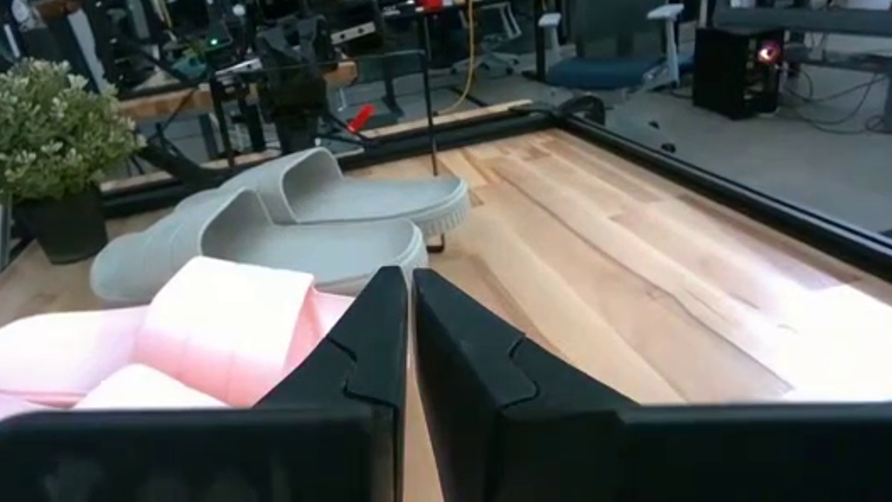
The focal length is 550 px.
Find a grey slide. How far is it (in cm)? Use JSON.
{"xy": [220, 226], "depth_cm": 38.0}
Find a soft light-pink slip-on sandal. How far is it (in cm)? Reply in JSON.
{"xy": [238, 319], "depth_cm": 25.9}
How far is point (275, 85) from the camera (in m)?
0.55
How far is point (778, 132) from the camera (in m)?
3.01
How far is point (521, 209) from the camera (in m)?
0.56
